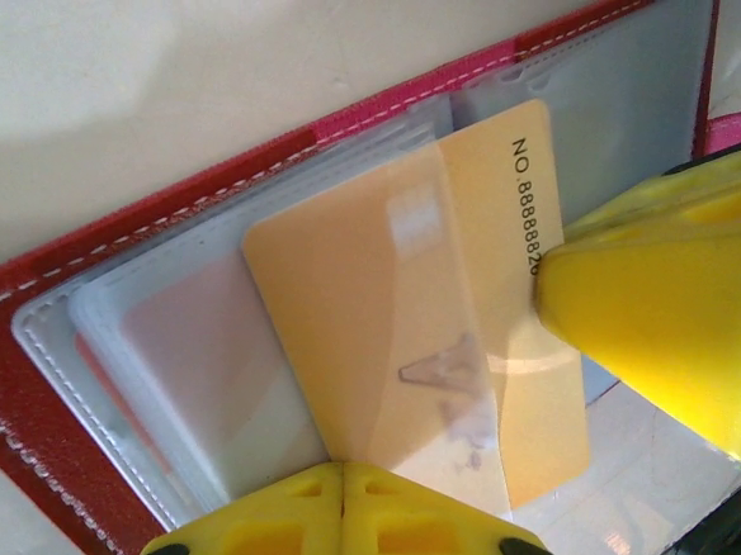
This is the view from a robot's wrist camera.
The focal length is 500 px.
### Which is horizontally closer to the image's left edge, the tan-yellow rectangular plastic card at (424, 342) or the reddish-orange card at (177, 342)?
The reddish-orange card.

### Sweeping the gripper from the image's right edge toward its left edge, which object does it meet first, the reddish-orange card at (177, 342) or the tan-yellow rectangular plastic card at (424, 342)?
The tan-yellow rectangular plastic card.

